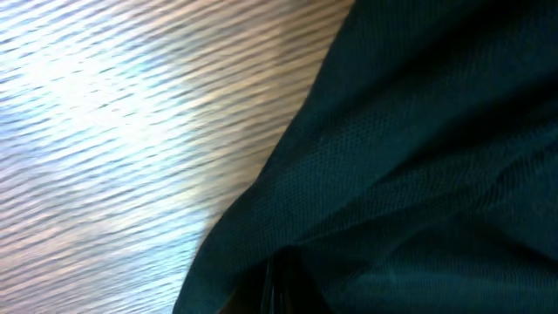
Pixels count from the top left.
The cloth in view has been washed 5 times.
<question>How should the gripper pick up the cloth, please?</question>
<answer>Gently pinch a raised fold</answer>
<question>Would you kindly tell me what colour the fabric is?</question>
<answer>The fabric is a very dark blue-green, almost black.</answer>
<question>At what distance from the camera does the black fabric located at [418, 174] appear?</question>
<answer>8.1 cm.</answer>
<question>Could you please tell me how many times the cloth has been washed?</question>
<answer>The cloth has been washed 5 times.</answer>
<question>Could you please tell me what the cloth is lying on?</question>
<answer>A striped, wood-like surface</answer>
